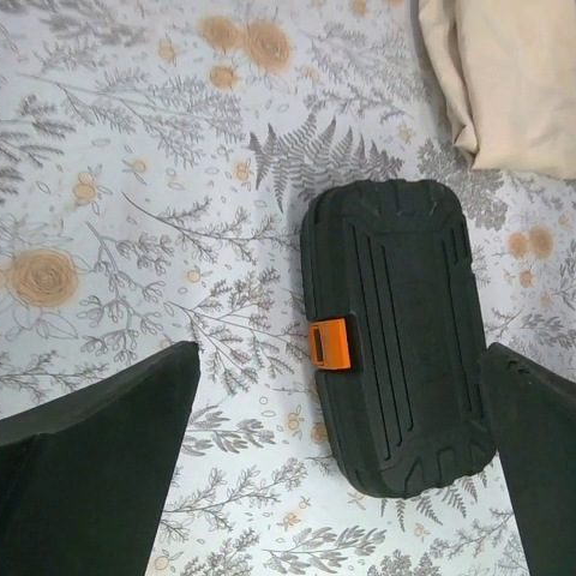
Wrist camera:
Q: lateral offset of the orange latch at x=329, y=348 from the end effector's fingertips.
0.4 in left

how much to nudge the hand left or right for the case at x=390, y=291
1.4 in right

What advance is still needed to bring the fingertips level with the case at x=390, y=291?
About 5.8 in

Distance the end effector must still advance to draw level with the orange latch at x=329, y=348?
About 4.3 in

